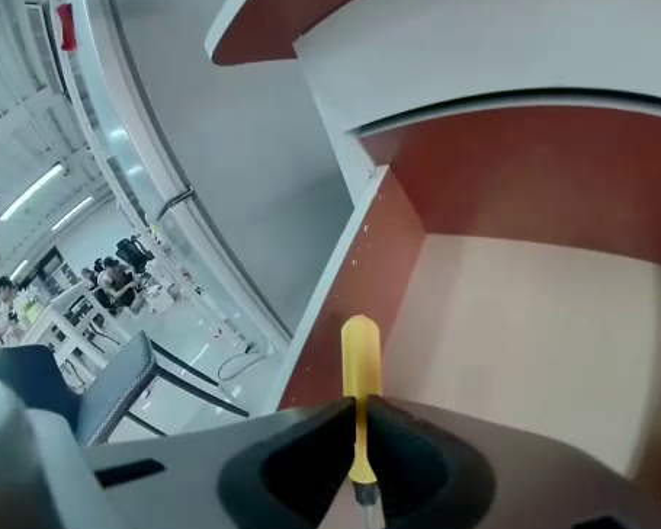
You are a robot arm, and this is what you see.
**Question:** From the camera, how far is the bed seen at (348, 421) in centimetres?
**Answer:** Not in frame

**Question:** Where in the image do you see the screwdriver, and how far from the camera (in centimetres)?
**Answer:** (358, 356), 11.3 cm

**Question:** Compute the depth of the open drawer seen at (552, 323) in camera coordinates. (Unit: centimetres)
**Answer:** 12.2

